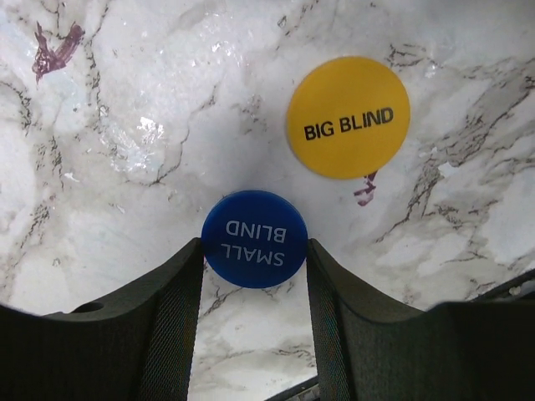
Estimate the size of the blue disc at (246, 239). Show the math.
Physical size ≈ 4.7 cm
Endpoints: (201, 239), (307, 239)
Size in the image = 307 - 201 = 106 px
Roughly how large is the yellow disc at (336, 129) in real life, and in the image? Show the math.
Physical size ≈ 4.8 cm
Endpoints: (303, 162), (393, 73)
Size in the image = √((393 - 303)² + (162 - 73)²) = 127 px
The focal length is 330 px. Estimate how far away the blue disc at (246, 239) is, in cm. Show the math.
Depth = focal length · physical size / size in the image = 330 · 4.7 / 106 = 14.6 cm
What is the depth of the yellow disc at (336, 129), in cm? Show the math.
Depth = focal length · physical size / size in the image = 330 · 4.8 / 127 = 12.5 cm
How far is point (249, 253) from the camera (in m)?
0.148
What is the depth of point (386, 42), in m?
0.118
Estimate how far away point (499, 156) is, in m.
0.135
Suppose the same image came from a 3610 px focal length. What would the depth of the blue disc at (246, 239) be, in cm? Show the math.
Depth = focal length · physical size / size in the image = 3610 · 4.7 / 106 = 160.1 cm
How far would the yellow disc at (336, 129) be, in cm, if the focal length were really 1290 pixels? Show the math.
Depth = focal length · physical size / size in the image = 1290 · 4.8 / 127 = 48.8 cm
